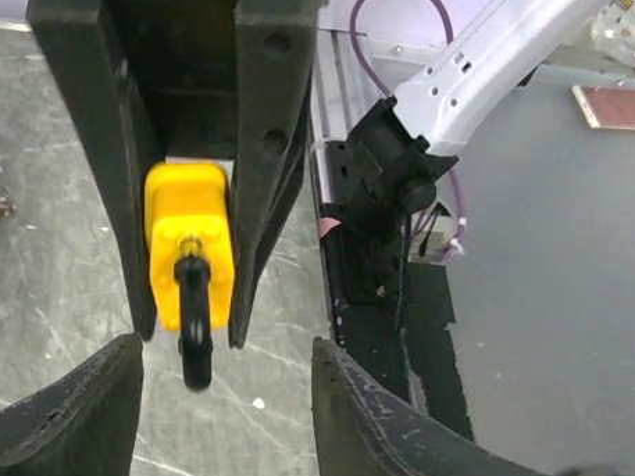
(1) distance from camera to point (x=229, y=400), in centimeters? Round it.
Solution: 50 cm
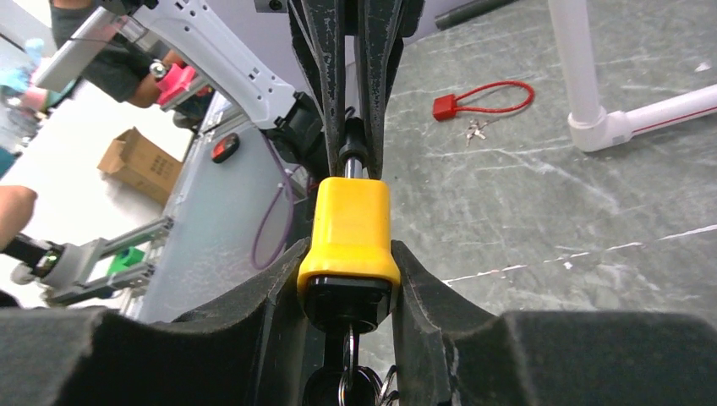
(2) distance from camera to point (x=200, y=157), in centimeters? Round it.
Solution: 98 cm
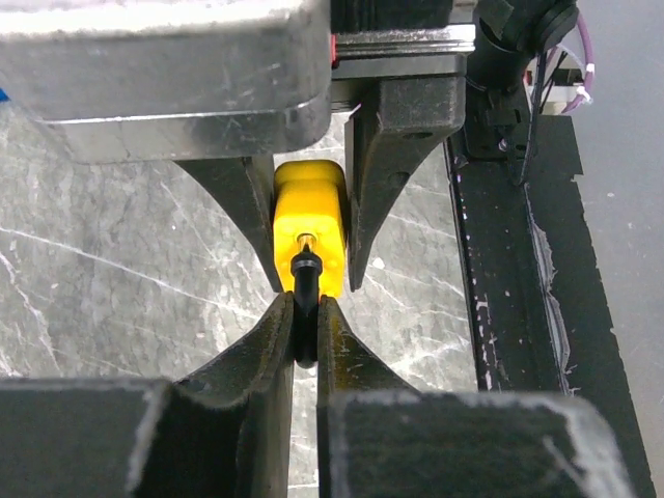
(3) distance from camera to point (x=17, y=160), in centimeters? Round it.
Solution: 41 cm
